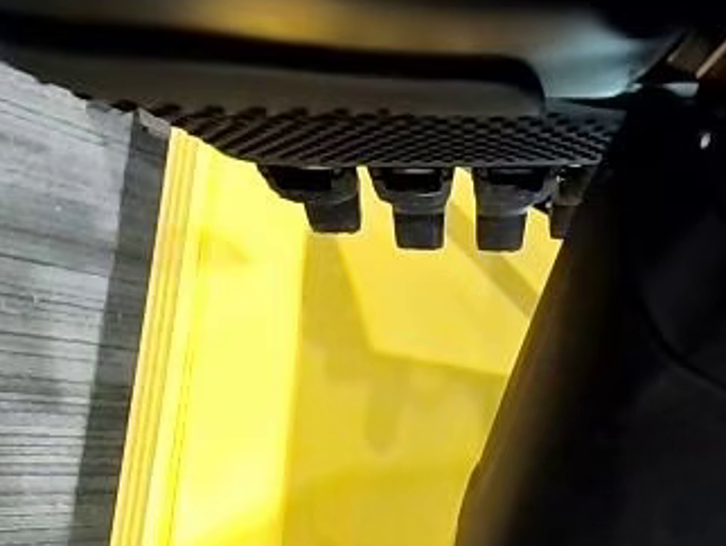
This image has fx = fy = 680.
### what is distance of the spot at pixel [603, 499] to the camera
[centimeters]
That's 7.5cm.

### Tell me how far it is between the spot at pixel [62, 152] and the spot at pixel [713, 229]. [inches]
Around 28.4in, point to point.

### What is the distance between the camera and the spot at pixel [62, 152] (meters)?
Estimated at 0.702m.

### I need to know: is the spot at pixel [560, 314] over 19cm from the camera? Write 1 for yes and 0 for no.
0

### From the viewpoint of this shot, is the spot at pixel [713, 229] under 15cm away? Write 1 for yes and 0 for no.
1

